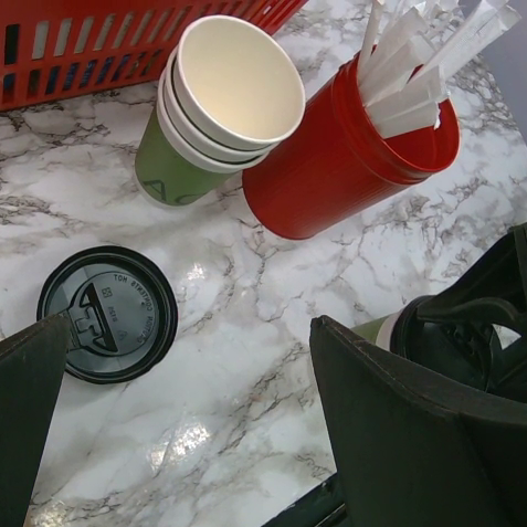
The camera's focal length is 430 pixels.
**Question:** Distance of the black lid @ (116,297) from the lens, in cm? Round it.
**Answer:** 30

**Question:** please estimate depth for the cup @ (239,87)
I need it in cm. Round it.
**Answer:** 27

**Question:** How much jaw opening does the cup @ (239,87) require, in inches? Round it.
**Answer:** 3

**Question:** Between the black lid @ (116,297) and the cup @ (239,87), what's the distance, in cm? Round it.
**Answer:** 16

